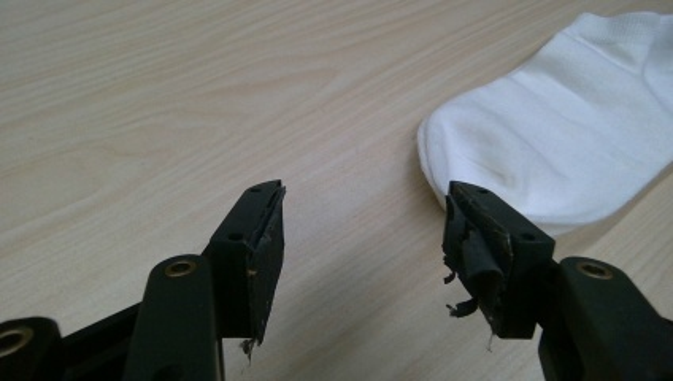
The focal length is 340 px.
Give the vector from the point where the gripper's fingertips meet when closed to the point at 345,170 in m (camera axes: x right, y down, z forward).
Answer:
(-0.006, -0.015, 0.041)

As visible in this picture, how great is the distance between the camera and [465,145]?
0.151 meters

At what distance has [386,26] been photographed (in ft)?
0.695

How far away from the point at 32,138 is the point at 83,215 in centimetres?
5.2

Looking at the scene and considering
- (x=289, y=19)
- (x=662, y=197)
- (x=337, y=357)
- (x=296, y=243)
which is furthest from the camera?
(x=289, y=19)

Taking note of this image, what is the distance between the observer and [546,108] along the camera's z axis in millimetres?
173

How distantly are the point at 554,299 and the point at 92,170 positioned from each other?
0.169 metres

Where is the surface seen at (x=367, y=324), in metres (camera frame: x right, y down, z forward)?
(0.011, 0.047, 0.119)

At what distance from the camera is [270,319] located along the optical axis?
0.118 m

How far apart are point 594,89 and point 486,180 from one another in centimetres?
9.5

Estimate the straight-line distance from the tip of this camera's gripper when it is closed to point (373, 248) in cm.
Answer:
2.8

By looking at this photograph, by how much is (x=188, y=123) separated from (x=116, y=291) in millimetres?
80

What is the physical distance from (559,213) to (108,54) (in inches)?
9.12

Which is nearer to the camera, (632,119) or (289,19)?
(632,119)

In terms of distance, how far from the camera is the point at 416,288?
0.127 metres

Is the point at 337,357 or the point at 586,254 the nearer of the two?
the point at 337,357

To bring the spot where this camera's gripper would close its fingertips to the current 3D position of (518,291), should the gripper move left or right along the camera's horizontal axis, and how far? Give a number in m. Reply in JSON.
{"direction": "right", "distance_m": 0.028}

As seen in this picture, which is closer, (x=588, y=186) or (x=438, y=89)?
(x=588, y=186)

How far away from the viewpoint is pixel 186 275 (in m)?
0.065

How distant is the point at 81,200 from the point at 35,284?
0.034 metres

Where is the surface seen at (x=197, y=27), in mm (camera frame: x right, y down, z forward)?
(-81, -95, 201)

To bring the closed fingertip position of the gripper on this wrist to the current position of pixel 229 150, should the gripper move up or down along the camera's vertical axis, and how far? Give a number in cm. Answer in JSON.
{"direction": "up", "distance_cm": 2.5}

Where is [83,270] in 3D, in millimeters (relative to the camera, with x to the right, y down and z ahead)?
(-91, 29, 123)

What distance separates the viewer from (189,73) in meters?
0.180

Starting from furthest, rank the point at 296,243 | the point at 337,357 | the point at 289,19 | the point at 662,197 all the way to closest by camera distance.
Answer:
1. the point at 289,19
2. the point at 662,197
3. the point at 296,243
4. the point at 337,357

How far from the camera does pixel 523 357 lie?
11.6cm

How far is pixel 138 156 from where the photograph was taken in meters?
0.151
